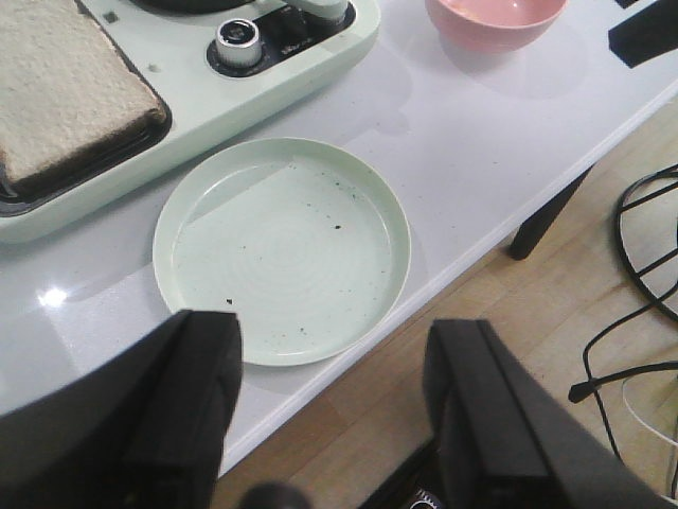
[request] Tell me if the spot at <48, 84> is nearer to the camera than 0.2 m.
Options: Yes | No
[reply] No
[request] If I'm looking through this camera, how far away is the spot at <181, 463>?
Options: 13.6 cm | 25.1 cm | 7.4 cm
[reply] 7.4 cm
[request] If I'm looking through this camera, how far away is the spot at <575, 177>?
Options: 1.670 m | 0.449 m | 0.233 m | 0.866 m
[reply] 0.449 m
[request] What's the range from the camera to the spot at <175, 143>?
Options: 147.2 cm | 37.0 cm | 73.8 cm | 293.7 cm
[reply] 37.0 cm
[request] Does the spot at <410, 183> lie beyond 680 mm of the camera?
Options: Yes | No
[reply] No
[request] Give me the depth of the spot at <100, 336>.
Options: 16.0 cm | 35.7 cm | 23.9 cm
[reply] 35.7 cm
